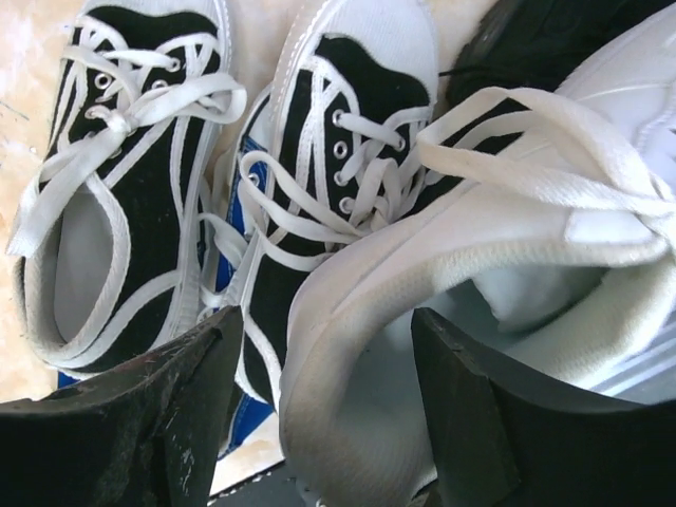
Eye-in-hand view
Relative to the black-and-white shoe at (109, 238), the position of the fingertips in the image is lower.
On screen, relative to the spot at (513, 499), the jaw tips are higher.
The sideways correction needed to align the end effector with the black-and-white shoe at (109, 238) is 9.8 cm left.
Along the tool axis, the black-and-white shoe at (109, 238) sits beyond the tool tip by 4.4 cm.
